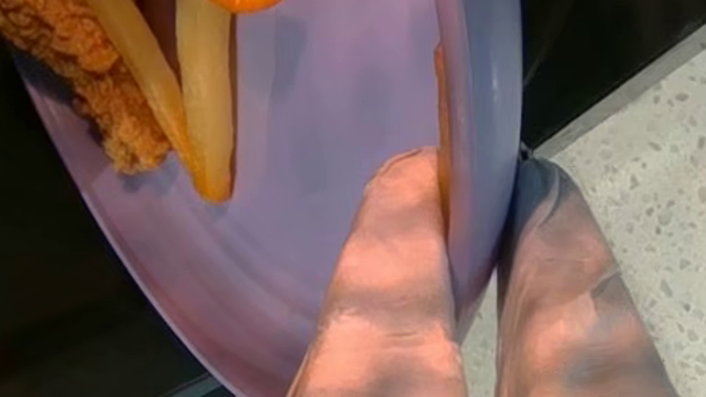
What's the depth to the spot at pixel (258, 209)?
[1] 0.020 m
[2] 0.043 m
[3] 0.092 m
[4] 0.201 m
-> 4
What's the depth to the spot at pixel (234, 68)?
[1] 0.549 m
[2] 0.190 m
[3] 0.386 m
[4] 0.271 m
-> 2
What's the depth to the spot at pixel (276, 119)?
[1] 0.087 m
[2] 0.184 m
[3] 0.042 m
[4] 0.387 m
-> 2
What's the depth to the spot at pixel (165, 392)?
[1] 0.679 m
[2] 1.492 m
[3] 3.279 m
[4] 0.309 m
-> 4
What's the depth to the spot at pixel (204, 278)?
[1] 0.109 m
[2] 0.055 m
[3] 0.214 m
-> 3
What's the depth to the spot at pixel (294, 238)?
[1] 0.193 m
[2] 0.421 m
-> 1
